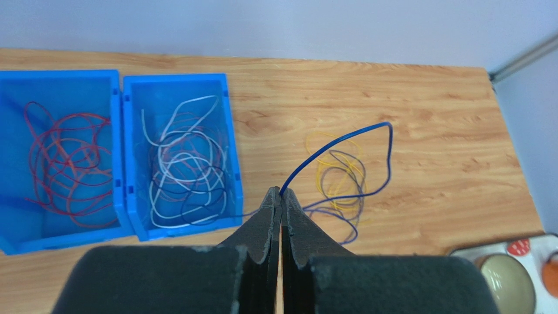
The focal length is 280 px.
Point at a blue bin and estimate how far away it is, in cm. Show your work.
Pixel: (70, 92)
Endpoints: (64, 71), (66, 247)
Span in pixels = sqrt((66 - 64)**2 + (247 - 71)**2) = 176 px
Physical span ~ 24.5 cm
Distance = focal length * physical span / span in pixels = 280 * 24.5 / 176 = 39.0 cm
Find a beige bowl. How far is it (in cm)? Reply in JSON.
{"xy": [504, 273], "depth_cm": 55.1}
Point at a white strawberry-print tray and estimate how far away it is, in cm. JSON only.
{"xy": [532, 250], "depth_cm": 62.9}
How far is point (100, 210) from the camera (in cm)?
45.1
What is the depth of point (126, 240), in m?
0.45
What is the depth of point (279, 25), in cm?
52.9
